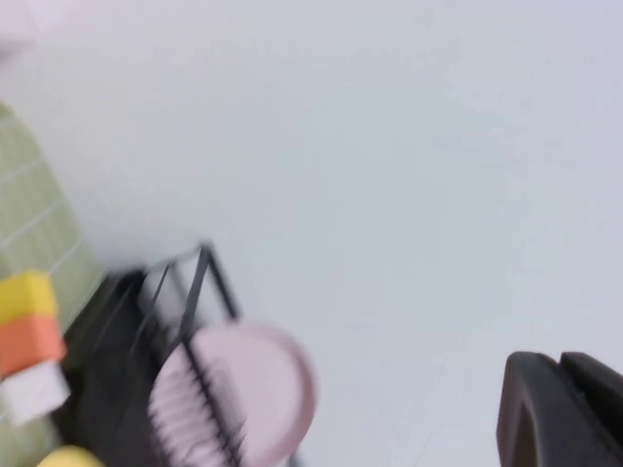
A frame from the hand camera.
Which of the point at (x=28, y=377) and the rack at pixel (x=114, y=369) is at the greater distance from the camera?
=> rack at pixel (x=114, y=369)
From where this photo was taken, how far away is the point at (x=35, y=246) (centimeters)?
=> 62
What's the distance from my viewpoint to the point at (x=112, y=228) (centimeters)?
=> 75
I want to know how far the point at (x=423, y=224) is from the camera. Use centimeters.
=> 76
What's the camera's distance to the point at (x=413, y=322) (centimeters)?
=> 79
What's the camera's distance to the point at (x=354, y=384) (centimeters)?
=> 80
